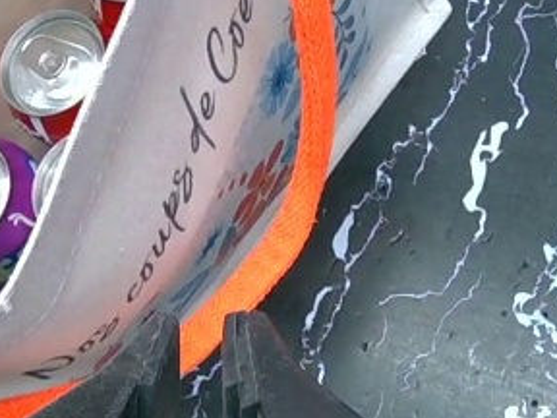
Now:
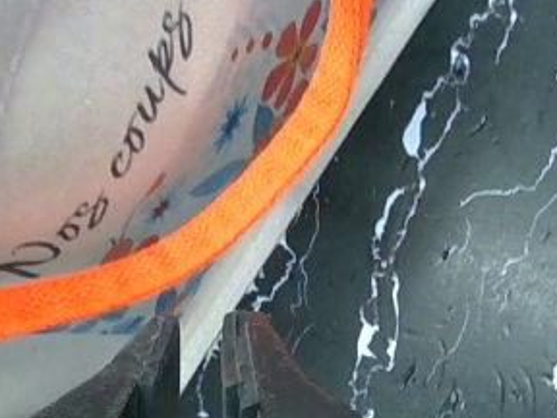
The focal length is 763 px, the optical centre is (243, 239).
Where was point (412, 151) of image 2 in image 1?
[340, 255]
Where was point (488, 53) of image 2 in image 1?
[407, 175]
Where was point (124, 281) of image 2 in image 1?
hidden
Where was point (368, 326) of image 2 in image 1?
hidden
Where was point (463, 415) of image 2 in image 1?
out of view
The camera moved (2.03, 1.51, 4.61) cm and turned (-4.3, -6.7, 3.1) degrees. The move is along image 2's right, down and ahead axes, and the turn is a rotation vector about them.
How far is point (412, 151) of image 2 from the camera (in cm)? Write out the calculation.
Same point in image 1: (340, 255)
Lens distortion: small
Corrected for the turn = (340, 255) rotated by (4.3, 6.7, -3.1) degrees = (432, 190)
Disparity in y = 190 - 151 = 39 px
Pixels from centre = 190 - 239 = -49 px
Depth = (focal length * move down - pixels from centre * move ahead) / disparity = (763 * 1.51 - (-49) * 4.61) / 39 = (1152.13 - (-225.89)) / 39 = 1378.02 / 39 = 35.3 cm
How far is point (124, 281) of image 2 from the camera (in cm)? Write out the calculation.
Same point in image 1: hidden, so can't triangulate
Estimated depth ≈ 20.0 cm
